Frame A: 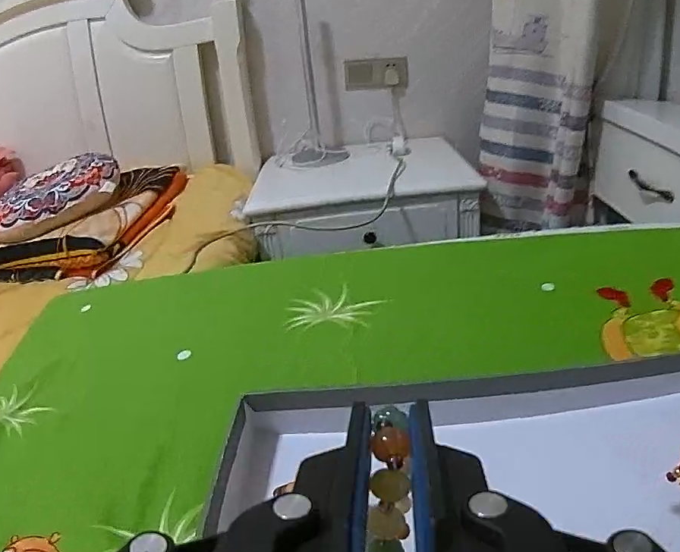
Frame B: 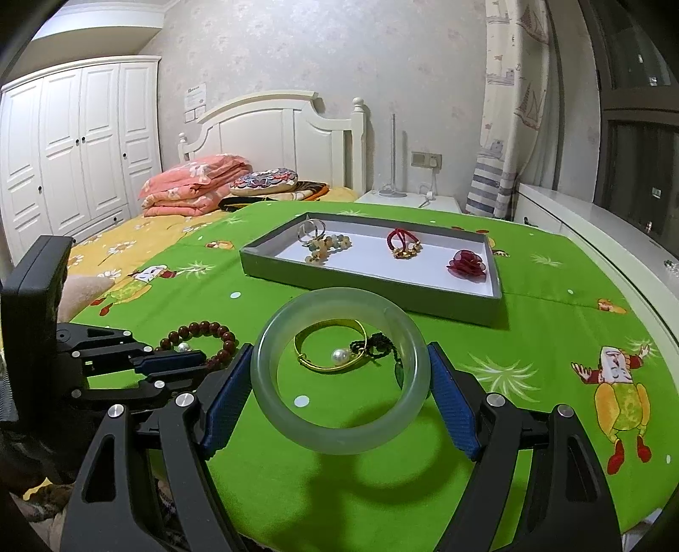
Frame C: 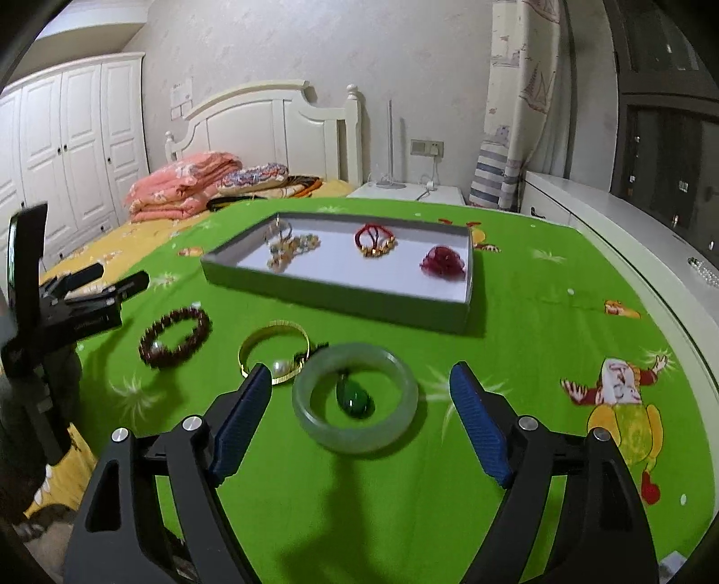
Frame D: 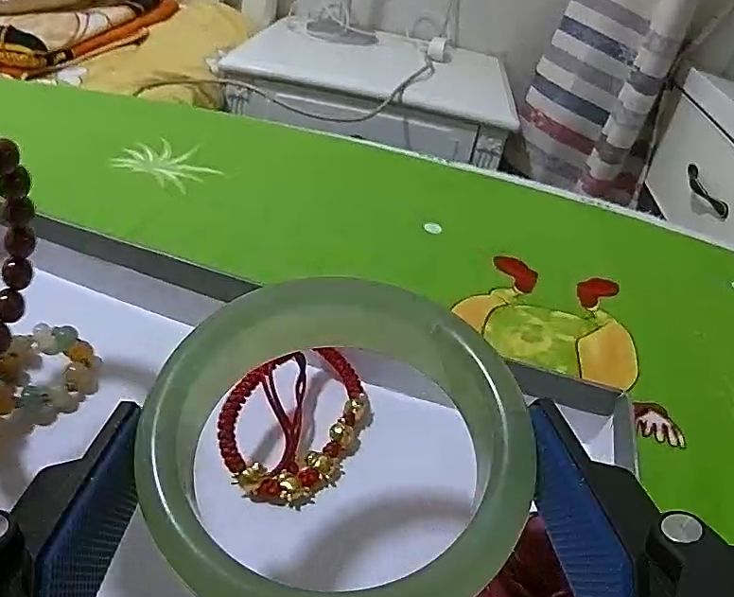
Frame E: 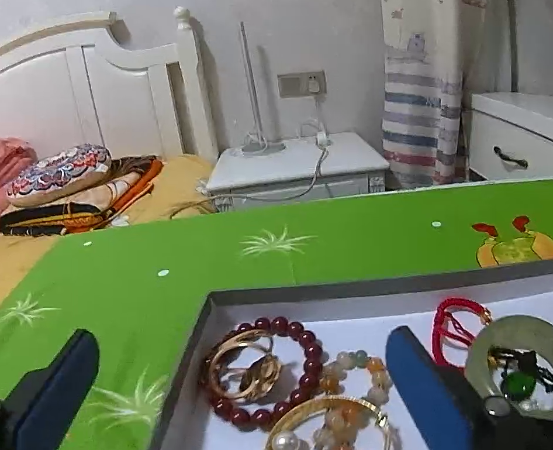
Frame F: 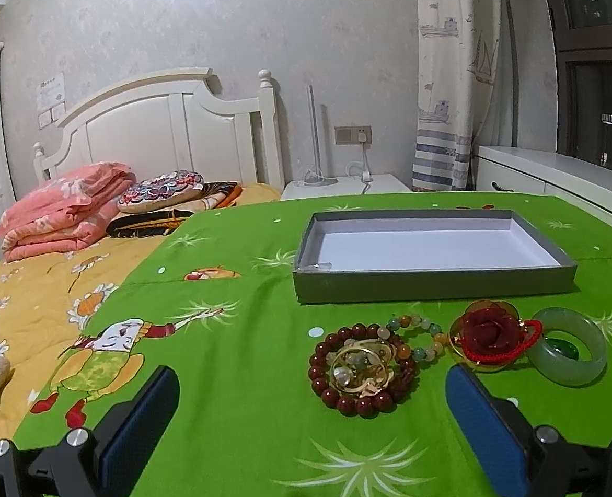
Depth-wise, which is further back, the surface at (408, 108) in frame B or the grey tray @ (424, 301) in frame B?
I'd go with the surface at (408, 108) in frame B.
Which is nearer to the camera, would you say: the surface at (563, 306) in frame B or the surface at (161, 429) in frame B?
The surface at (161, 429) in frame B, I think.
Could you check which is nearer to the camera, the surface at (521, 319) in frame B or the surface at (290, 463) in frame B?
It's the surface at (290, 463) in frame B.
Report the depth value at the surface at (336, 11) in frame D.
That's 118.3 cm.
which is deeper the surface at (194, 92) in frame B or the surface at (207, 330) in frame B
Farther: the surface at (194, 92) in frame B
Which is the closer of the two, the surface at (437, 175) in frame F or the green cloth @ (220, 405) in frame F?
Going with the green cloth @ (220, 405) in frame F.
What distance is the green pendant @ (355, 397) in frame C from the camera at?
The green pendant @ (355, 397) in frame C sits about 16.6 cm away.
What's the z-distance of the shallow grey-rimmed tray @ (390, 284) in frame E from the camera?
Close to 22.7 cm.
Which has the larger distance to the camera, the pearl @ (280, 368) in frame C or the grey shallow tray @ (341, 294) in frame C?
Looks like the grey shallow tray.
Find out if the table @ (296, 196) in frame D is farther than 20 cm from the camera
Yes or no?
yes
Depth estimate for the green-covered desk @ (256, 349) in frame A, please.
About 31.1 cm from the camera.
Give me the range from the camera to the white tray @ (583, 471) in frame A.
The depth is 18.8 cm.
